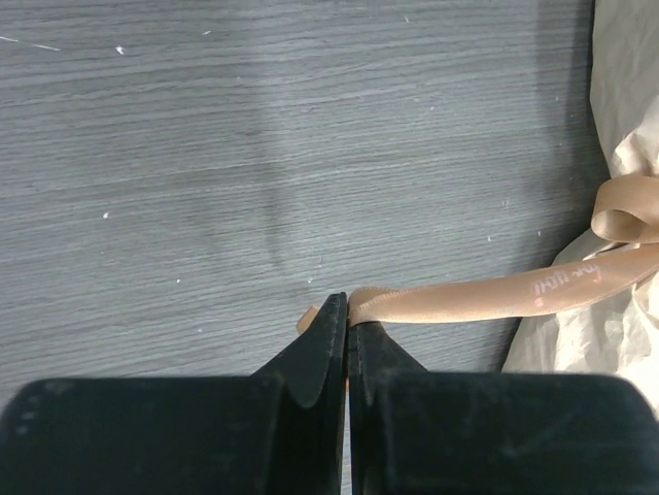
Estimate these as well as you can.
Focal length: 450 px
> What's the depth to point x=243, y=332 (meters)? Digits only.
0.246
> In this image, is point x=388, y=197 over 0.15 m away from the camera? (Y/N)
Y
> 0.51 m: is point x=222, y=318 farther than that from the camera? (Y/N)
N
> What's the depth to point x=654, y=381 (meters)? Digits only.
0.225
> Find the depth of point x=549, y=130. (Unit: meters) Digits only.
0.243
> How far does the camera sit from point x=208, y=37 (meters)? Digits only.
0.196
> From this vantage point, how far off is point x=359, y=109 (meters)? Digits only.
0.219
